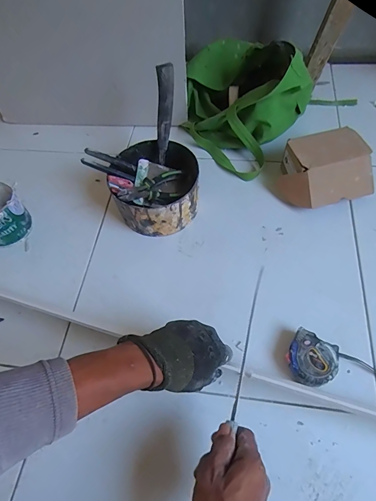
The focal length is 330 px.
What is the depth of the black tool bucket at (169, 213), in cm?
66.8
